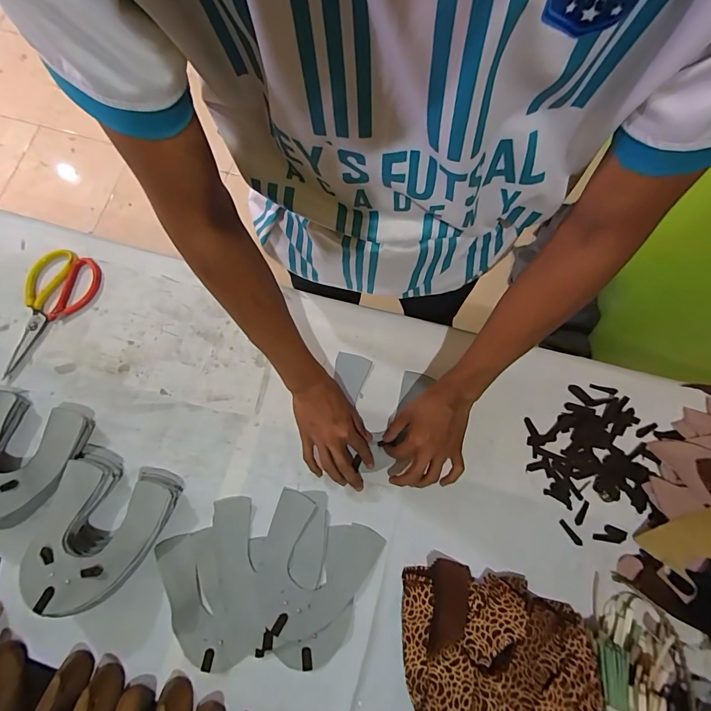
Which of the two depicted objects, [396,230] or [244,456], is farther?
[244,456]

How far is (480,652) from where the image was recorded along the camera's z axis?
497 millimetres

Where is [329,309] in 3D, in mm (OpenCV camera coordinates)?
(-42, -74, 625)

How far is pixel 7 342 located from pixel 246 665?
58.1 centimetres

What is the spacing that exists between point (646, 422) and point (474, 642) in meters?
0.40

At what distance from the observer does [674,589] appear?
0.51m

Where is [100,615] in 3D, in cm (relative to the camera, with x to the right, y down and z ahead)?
(-33.1, 33.7, 50.7)

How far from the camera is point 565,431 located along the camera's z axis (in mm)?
573

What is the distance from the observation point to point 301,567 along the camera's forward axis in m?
0.53

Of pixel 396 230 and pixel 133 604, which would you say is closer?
pixel 396 230

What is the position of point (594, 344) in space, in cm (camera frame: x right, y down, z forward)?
(65.7, -3.2, 106.8)

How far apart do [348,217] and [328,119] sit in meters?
0.12

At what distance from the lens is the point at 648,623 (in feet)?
1.69

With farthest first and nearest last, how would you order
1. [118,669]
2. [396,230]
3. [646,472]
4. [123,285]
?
[123,285]
[646,472]
[118,669]
[396,230]

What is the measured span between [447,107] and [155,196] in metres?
0.23

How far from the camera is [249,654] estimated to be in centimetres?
50.6

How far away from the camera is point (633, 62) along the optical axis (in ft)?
0.67

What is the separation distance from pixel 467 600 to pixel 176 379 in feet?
1.68

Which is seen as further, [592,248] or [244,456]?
[244,456]

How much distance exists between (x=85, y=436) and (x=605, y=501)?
0.75 meters

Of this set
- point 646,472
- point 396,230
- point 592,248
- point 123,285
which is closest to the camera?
point 592,248

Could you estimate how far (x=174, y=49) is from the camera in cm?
21.8

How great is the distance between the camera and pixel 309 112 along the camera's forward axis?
0.792ft
